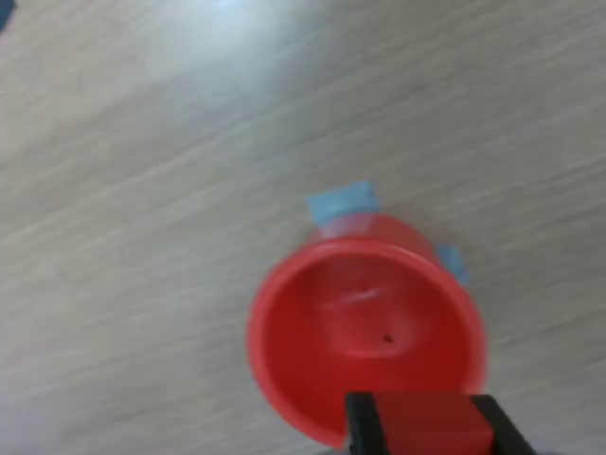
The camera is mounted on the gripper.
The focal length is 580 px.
depth separation point [317, 280] to point [62, 401]	5.5 centimetres
point [162, 129] distance to camera	29.4 centimetres
depth reading for the red bin at [365, 322]	30.1 centimetres
real distance the red bin at [365, 322] to point [151, 117]	15.2 centimetres
farther target (point [338, 170], point [517, 441])	point [338, 170]
measured depth of point [50, 244]	32.3 centimetres
depth of point [151, 117]	29.3 centimetres
dist point [338, 170] to point [162, 129]	9.2 centimetres
